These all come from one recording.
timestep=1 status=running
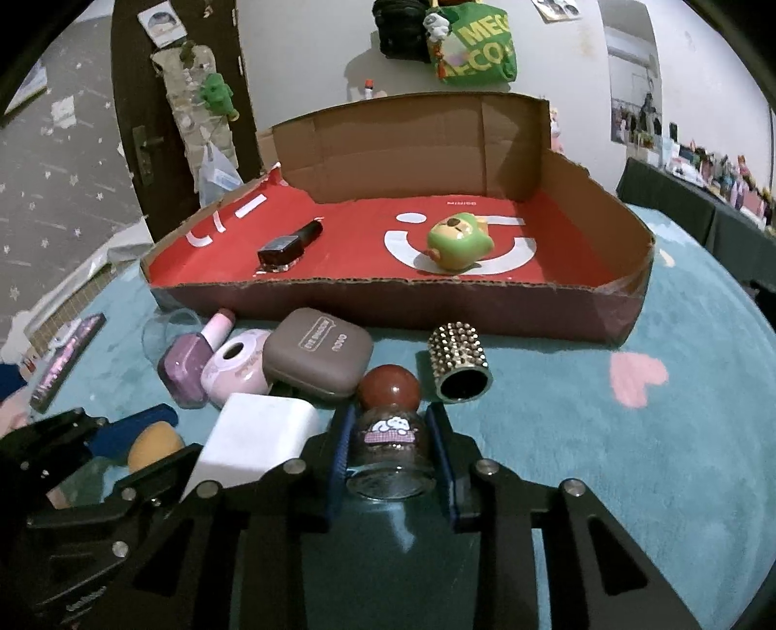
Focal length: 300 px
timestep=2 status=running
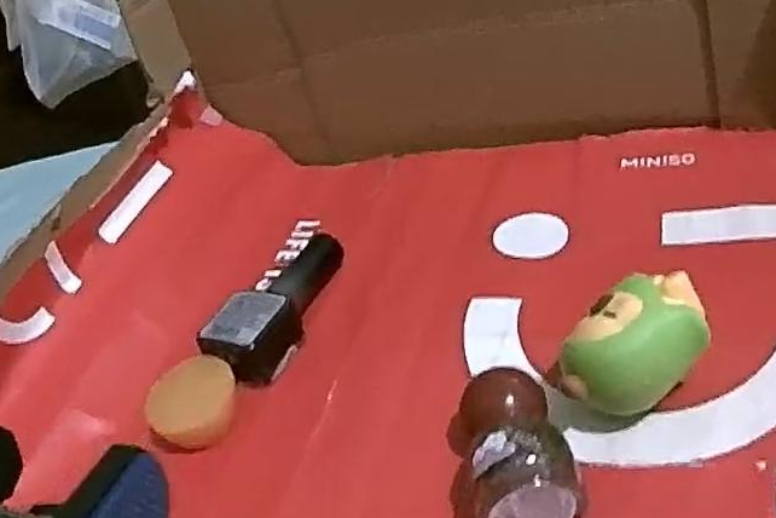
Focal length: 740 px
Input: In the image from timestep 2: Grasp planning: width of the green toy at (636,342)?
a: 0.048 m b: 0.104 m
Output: a: 0.048 m
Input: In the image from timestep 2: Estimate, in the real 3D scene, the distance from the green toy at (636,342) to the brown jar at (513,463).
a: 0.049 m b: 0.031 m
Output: a: 0.049 m
